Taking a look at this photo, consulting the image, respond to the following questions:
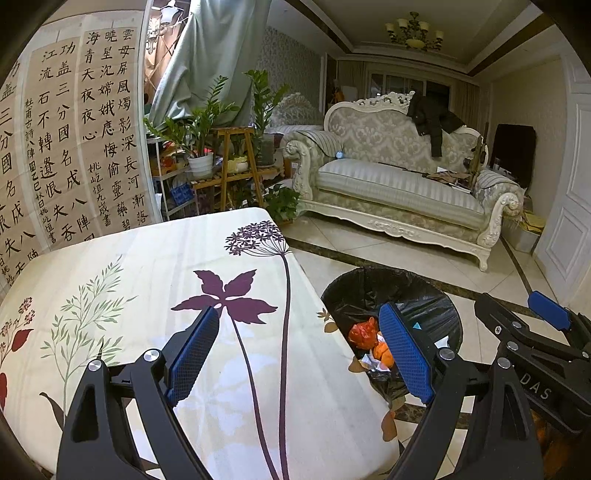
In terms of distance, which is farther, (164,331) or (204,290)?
(204,290)

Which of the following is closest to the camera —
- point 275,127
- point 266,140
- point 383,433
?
point 383,433

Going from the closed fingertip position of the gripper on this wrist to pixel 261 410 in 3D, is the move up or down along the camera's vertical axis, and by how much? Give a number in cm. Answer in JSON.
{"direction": "down", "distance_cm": 11.1}

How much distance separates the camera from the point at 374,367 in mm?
329

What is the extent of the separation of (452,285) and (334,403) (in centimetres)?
139.8

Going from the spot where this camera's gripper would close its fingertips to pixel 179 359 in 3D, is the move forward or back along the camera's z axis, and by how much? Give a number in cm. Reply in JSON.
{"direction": "back", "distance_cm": 6.3}

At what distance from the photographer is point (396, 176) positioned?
4.614 ft

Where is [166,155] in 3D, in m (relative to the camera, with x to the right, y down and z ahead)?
(-0.894, -0.630, 1.257)

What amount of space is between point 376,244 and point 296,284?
1.390m

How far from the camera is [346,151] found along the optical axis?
1960 millimetres

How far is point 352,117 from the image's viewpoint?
1865mm

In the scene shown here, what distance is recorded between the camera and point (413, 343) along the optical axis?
7.7 centimetres

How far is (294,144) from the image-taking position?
155.6 cm

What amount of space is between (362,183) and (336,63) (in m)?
4.939

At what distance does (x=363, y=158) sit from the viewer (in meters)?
1.911

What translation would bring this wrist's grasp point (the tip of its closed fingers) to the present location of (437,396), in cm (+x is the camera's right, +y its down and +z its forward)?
(4.4, 1.1, -8.1)

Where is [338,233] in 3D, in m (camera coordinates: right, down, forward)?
(0.306, -0.109, 1.677)

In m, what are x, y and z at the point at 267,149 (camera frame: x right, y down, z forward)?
(-0.192, -0.616, 1.311)

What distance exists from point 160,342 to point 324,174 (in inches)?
59.65

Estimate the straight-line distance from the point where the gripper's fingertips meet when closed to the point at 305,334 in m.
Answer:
0.124

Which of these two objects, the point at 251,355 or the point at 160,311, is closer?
the point at 251,355

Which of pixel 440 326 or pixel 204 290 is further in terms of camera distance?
pixel 440 326

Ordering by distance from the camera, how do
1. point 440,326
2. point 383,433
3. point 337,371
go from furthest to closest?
1. point 440,326
2. point 337,371
3. point 383,433

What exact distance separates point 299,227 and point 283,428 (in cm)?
161.5

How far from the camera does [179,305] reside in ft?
0.861

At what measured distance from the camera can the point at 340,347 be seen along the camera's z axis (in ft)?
0.731

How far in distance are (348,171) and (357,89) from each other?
454.7 centimetres
